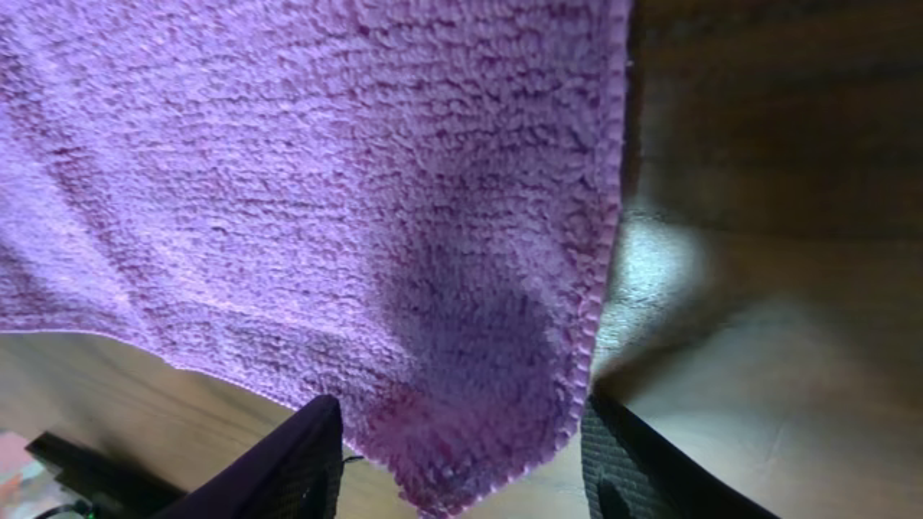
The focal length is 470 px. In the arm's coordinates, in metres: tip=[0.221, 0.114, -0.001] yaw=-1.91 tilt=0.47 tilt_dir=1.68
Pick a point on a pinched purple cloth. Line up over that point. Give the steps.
Pinched purple cloth: pixel (309, 175)
Where the gripper would land: (463, 416)
Offset right in the picture ≈ -0.036 m
Offset up in the picture ≈ 0.044 m
Picture right, in the arm's axes = (cos(yaw), sin(yaw)) = (cos(-1.91), sin(-1.91)) = (-0.333, -0.943)
Picture up, in the arm's axes = (-sin(yaw), cos(yaw)) = (0.943, -0.333)
Move = offset right × picture right + offset up × picture up = -0.036 × (-0.333, -0.943) + 0.044 × (0.943, -0.333) = (0.053, 0.019) m
New position = tip + move = (0.221, 0.114) + (0.053, 0.019) = (0.274, 0.133) m
Length of the move = √(0.053² + 0.019²) = 0.056 m
Lined up already (within 0.02 m)? 0.056 ≥ 0.02, so no
